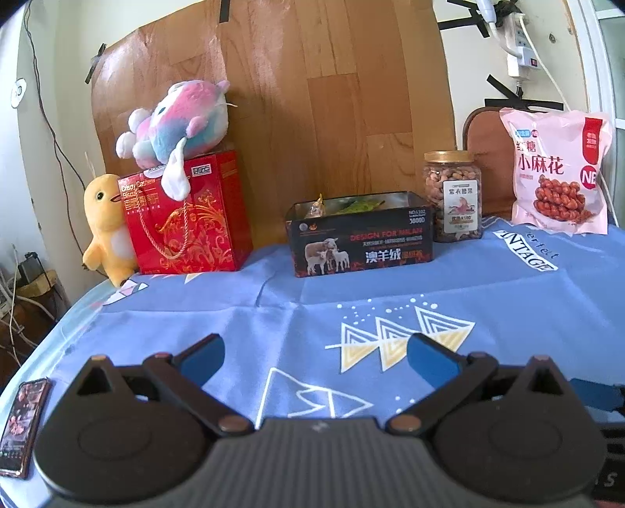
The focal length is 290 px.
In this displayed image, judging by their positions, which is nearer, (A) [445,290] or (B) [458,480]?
(B) [458,480]

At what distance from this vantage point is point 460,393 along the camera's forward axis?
6.6 cm

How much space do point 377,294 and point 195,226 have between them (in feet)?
0.98

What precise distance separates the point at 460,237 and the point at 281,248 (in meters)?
0.31

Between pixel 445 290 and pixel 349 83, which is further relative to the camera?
pixel 349 83

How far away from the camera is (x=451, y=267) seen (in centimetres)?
36.3

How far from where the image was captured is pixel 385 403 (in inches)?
7.83

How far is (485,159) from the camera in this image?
0.46 m

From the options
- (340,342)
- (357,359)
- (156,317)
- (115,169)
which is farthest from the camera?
(115,169)

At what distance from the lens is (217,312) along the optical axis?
342 mm

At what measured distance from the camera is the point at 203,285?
1.351 feet

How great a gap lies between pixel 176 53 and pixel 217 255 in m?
0.41

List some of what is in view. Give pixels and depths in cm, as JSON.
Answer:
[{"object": "pink snack bag", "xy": [559, 172], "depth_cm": 35.4}, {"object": "red gift bag", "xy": [184, 219], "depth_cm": 42.7}, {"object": "black open box", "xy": [361, 240], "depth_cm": 38.2}, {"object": "blue tablecloth", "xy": [508, 305], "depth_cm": 26.4}, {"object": "plush toy", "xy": [176, 121], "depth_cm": 34.5}]

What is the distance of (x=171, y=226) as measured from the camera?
0.43m

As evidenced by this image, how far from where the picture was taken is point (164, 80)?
1.385 ft

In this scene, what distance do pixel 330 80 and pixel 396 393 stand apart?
47.7cm

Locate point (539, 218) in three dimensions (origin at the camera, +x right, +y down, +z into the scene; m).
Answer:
(0.417, -0.095, 0.430)

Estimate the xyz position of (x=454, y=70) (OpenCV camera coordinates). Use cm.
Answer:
(25.3, -36.8, 40.5)
